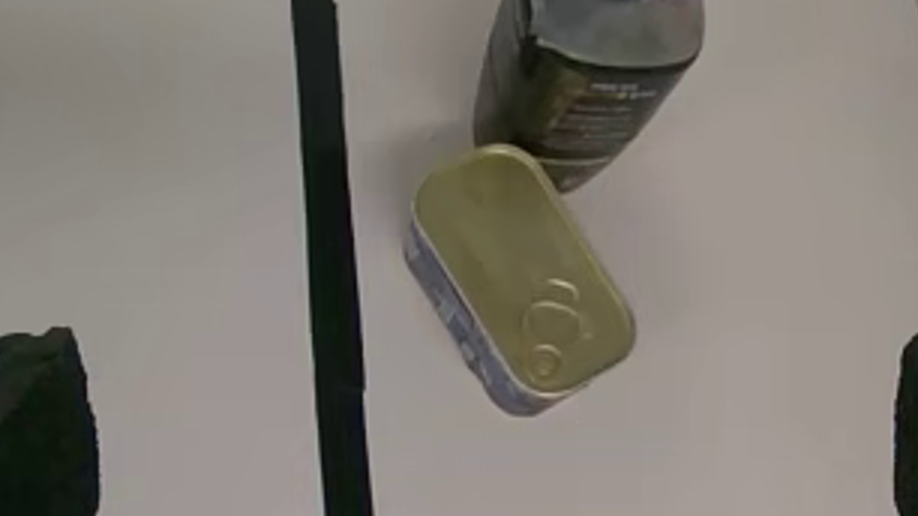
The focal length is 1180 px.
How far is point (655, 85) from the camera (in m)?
0.430
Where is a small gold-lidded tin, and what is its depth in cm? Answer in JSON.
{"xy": [514, 283], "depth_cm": 45.0}
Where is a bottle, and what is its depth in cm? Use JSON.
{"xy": [601, 13], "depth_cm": 40.2}
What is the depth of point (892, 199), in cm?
57.2
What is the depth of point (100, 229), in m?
0.462
